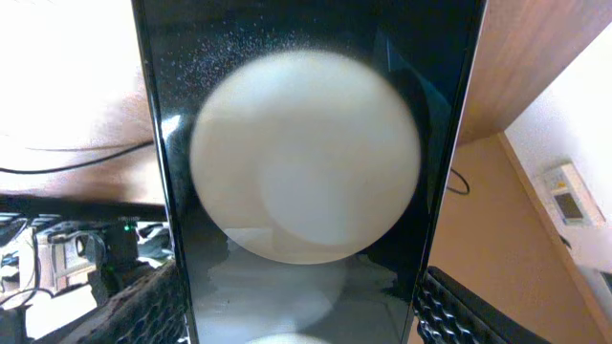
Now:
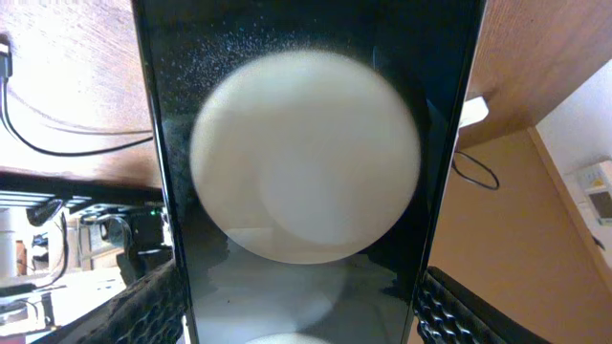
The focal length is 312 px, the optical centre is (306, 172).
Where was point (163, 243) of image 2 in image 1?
[138, 258]
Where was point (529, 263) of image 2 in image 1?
[503, 263]
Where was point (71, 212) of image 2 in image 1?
[38, 230]
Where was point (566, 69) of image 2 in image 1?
[526, 78]
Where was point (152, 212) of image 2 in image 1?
[126, 227]
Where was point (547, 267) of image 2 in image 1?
[520, 266]
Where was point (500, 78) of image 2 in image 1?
hidden
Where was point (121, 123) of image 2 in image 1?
[89, 139]
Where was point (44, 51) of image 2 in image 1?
[1, 69]
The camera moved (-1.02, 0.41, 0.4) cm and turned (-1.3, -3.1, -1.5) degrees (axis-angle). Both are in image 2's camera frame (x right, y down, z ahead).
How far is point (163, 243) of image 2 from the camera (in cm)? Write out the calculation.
In image 1: (138, 258)
Lens distortion: small
Corrected for the turn = (138, 258) rotated by (1.3, 3.1, 1.5) degrees = (158, 244)
Shift in x = 158 - 163 = -5 px, too small to triangulate
Depth ~ 51.6 cm
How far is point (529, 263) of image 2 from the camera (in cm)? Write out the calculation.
In image 1: (503, 263)
Lens distortion: small
Corrected for the turn = (503, 263) rotated by (1.3, 3.1, 1.5) degrees = (524, 264)
Shift in x = 524 - 529 = -5 px, too small to triangulate
Depth ~ 74.3 cm
